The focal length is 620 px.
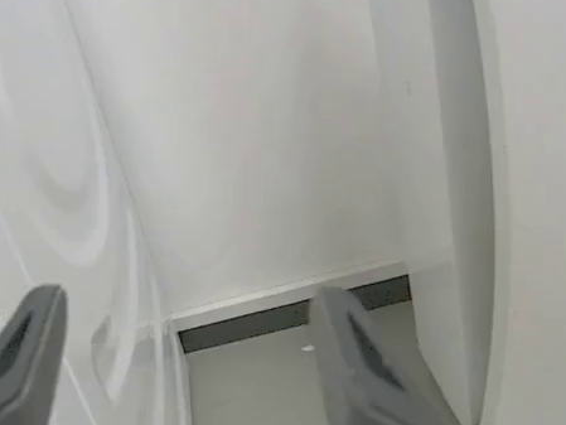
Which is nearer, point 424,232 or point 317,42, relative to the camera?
point 424,232

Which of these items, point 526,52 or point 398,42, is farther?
point 398,42

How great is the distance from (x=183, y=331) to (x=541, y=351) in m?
0.510

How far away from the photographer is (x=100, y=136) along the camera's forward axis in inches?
26.78

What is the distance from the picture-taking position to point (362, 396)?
0.090 m

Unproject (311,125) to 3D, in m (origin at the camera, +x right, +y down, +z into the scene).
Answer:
(0.032, -0.105, 0.795)

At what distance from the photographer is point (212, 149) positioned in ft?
2.592

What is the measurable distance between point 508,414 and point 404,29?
34.3 centimetres

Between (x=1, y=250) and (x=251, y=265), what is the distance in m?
0.582

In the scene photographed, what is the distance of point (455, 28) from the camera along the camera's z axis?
45.4cm

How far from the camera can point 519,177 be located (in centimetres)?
46.2

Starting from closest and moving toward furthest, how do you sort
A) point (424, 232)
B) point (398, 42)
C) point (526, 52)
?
point (526, 52), point (398, 42), point (424, 232)

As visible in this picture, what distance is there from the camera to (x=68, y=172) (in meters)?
0.484

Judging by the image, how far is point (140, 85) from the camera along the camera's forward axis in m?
0.746

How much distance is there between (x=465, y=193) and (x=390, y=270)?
15.18 inches

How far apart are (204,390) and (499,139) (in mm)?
542

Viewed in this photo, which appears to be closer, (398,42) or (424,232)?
(398,42)

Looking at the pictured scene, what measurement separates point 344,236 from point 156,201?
10.12 inches

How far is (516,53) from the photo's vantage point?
1.392 ft

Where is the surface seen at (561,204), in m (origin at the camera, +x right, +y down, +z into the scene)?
(0.193, -0.003, 0.475)

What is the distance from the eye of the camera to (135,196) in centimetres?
79.9

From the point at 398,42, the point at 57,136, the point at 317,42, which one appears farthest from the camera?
the point at 317,42

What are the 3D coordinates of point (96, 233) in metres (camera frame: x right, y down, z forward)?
(-0.161, 0.018, 0.519)
